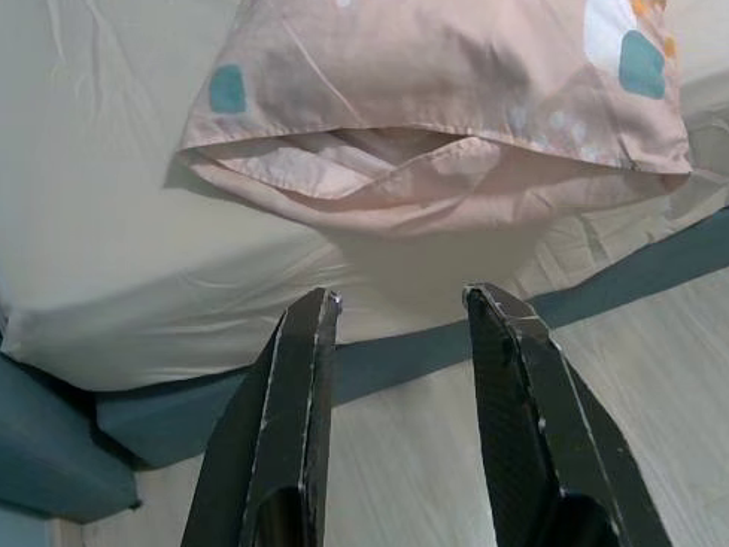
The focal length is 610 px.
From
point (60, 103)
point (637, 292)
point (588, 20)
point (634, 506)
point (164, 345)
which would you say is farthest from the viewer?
point (637, 292)

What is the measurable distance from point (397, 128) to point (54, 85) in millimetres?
408

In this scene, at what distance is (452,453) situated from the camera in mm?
846

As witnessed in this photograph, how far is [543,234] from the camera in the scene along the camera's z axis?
2.085ft

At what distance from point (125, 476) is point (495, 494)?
2.680ft

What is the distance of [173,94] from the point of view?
0.635m

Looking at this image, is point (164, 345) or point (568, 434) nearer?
point (568, 434)

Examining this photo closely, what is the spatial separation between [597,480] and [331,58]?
46.0cm

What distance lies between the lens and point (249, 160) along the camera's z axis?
542 millimetres

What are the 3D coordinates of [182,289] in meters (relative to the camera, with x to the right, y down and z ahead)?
(-0.163, 0.014, 0.535)

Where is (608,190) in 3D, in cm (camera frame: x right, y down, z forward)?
(19.9, -6.9, 48.2)

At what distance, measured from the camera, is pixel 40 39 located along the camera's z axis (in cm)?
69.6

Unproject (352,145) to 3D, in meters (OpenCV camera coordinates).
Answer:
(-0.010, -0.117, 0.535)

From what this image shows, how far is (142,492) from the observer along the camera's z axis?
836 millimetres

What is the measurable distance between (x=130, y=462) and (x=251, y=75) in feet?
1.900

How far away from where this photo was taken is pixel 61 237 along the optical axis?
1.810 feet

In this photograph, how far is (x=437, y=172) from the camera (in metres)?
0.481

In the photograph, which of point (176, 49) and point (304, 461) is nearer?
point (304, 461)

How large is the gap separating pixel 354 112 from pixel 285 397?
44.9cm

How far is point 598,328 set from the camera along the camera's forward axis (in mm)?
934

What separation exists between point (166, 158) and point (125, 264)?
0.121 metres

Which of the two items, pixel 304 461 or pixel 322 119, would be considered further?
pixel 322 119

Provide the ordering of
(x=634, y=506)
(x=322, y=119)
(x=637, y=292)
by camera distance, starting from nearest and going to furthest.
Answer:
(x=634, y=506)
(x=322, y=119)
(x=637, y=292)
